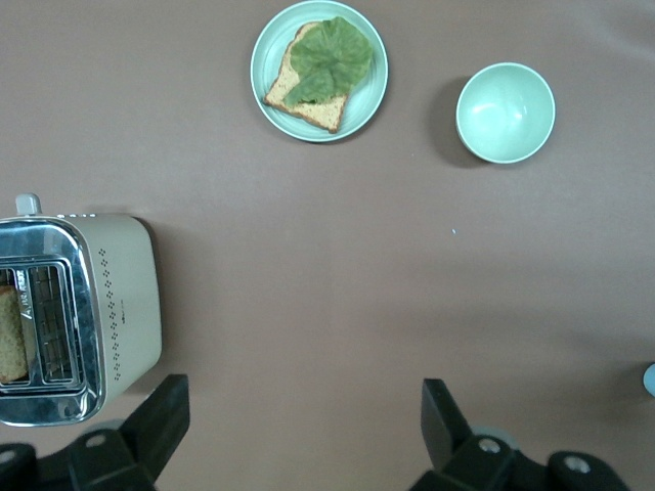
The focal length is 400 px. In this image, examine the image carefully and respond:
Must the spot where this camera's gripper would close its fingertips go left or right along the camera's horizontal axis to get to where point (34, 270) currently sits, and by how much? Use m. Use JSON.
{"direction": "left", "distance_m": 0.334}

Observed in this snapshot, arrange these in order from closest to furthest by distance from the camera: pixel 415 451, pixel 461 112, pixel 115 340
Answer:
pixel 115 340 → pixel 461 112 → pixel 415 451

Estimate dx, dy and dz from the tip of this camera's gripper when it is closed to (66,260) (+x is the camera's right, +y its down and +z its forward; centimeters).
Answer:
(-29.0, -5.0, 28.2)

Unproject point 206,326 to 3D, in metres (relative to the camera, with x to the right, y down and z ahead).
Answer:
(-0.198, 0.123, 0.631)

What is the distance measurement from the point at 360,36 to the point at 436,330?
1.483ft

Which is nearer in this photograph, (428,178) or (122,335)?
(122,335)

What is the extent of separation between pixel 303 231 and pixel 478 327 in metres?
0.312

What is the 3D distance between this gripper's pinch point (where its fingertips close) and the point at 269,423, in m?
0.536

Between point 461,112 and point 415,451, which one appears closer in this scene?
point 461,112

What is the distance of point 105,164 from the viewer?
0.610 metres

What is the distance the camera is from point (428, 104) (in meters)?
0.590

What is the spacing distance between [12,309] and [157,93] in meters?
0.354

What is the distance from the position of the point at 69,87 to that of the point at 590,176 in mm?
803

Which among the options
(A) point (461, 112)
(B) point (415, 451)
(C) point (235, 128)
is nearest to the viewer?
(A) point (461, 112)

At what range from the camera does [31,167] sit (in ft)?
2.011

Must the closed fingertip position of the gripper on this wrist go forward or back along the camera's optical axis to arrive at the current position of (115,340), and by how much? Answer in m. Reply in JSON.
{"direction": "forward", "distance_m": 0.329}

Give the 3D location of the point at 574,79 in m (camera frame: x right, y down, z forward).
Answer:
(0.361, -0.253, 0.581)

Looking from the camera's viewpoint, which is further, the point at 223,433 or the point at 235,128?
the point at 223,433

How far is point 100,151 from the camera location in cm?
60.8

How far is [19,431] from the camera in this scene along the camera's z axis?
0.655 metres

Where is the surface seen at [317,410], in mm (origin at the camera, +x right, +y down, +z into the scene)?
(-21, 260, 639)

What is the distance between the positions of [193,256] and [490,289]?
46.6cm

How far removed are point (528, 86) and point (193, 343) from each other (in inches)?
24.74

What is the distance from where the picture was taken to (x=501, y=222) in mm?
604

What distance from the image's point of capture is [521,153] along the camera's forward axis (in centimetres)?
55.9

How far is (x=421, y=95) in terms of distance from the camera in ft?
1.932

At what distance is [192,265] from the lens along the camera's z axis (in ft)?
2.041
